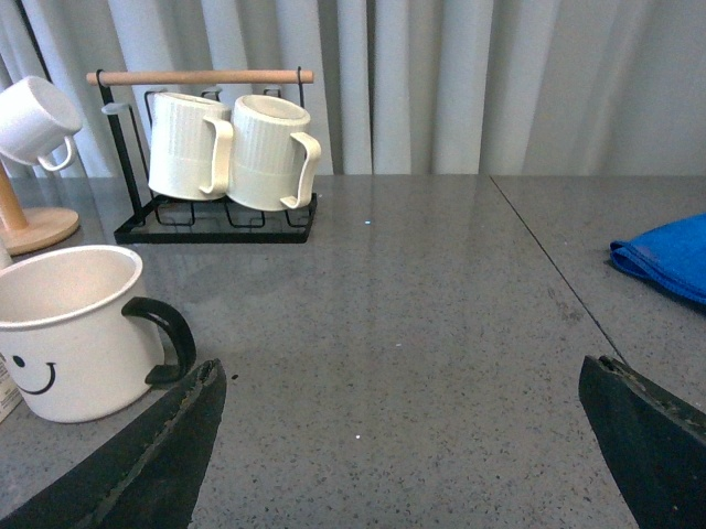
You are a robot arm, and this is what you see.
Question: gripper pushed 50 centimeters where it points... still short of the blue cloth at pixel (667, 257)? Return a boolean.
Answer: False

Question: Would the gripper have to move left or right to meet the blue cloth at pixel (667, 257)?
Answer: Relative to my fingers, the blue cloth at pixel (667, 257) is on my right.

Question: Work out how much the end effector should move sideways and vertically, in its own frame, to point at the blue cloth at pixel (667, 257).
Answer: To center the blue cloth at pixel (667, 257) on the tool axis, the gripper moves 28.1 centimeters to the right and 12.1 centimeters down.

